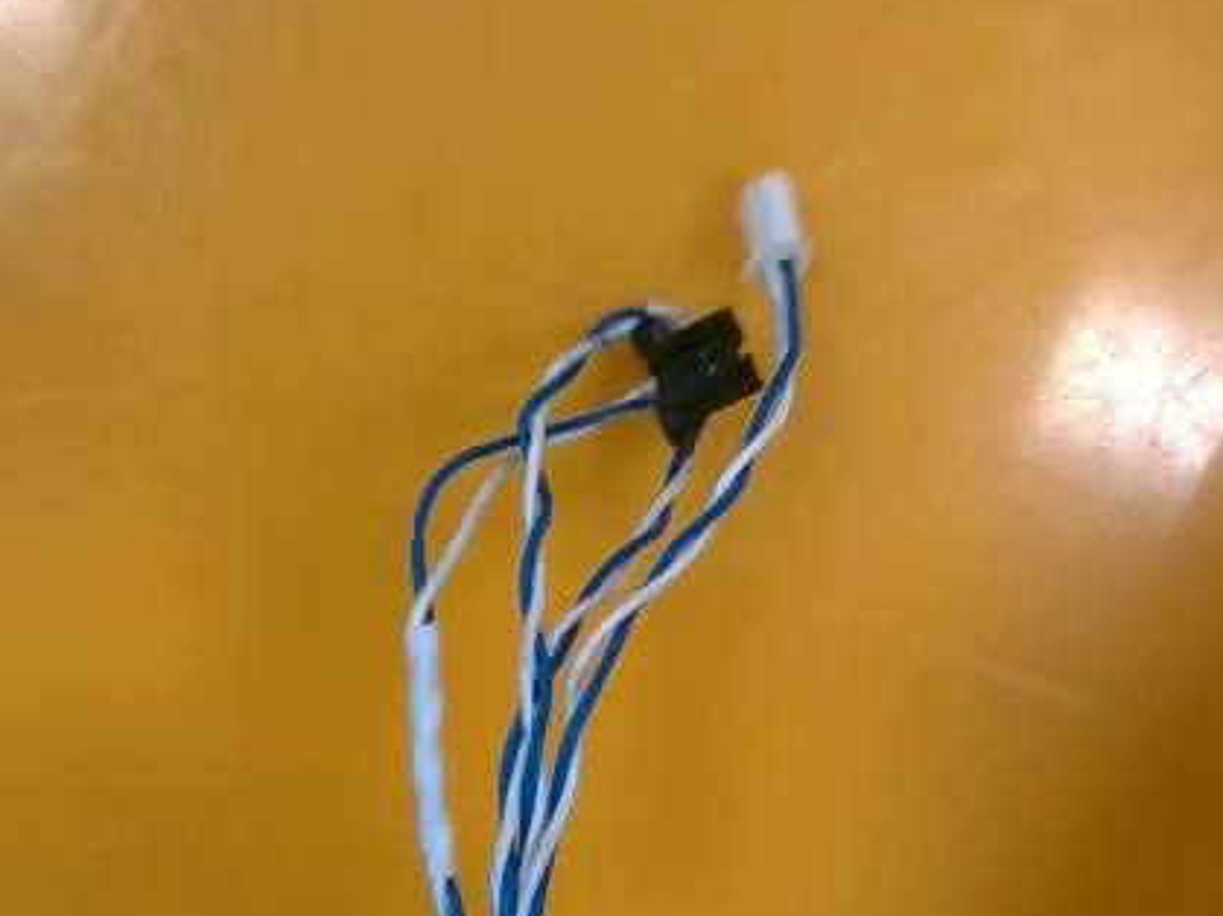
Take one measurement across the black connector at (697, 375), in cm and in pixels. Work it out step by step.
Real size: about 1.0 cm
Endpoints: (653, 391), (750, 358)
Size in pixels = sqrt((750 - 653)^2 + (391 - 358)^2) = 102 px
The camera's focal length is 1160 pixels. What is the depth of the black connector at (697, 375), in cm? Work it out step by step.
Distance = focal length * real size / size in pixels = 1160 * 1.0 / 102 = 11.4 cm
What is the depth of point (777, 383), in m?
0.119
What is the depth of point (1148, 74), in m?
0.111
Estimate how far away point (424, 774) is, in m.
0.129
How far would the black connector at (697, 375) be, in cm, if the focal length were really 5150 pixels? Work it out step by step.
Distance = focal length * real size / size in pixels = 5150 * 1.0 / 102 = 50.5 cm
